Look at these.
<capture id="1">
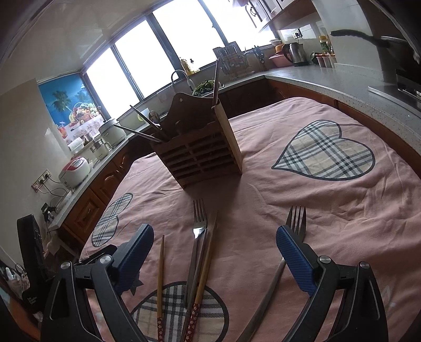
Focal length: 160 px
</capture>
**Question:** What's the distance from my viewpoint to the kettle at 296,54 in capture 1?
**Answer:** 89.1 centimeters, roughly.

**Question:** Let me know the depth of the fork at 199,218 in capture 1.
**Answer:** About 26.1 centimeters.

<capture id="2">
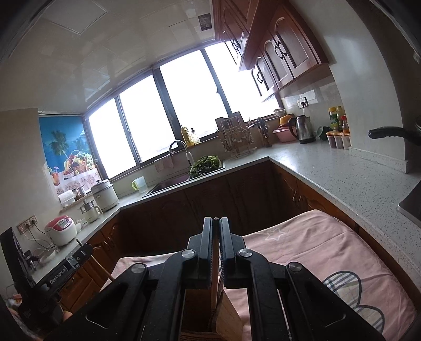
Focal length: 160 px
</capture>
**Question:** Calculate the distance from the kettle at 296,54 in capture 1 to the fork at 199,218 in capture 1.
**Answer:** Around 144.2 centimeters.

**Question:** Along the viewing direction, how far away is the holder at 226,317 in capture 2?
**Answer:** It's about 16.0 centimeters away.

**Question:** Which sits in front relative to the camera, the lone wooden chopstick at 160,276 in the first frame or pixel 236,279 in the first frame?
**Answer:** Going with pixel 236,279 in the first frame.

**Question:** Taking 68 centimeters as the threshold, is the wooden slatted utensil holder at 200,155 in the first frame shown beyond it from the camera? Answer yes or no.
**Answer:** No

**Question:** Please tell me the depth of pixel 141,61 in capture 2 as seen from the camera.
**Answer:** Estimated at 141.4 centimeters.

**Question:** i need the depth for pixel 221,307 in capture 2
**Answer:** It's 15.7 centimeters away.

